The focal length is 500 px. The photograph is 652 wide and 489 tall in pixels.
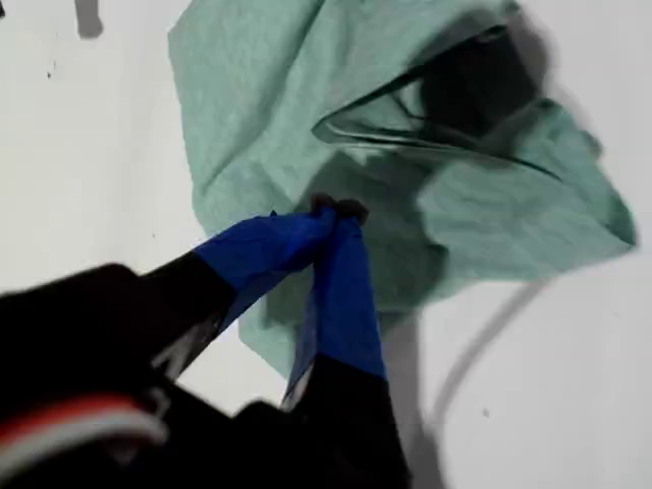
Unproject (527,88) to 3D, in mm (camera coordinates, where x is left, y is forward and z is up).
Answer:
(-90, 222, 69)

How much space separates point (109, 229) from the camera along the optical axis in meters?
0.306

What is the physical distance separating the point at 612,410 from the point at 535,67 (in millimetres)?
166

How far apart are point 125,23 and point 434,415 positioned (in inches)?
10.93

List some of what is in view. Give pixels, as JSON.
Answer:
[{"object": "tshirt", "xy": [254, 101]}]

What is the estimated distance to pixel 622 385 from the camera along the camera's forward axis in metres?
0.239

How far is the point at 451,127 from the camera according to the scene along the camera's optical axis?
22.6 cm

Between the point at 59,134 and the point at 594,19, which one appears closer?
the point at 594,19

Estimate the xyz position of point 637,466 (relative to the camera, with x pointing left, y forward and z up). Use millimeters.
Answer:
(-150, 240, -106)

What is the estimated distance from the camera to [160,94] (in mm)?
290

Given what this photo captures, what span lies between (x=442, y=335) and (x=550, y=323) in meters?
0.051

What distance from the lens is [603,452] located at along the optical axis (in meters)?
0.244

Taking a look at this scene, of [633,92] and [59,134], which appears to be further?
[59,134]

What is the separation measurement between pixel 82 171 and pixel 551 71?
0.266m

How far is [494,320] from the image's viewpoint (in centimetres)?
24.9

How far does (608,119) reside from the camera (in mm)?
229

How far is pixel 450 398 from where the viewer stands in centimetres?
26.0
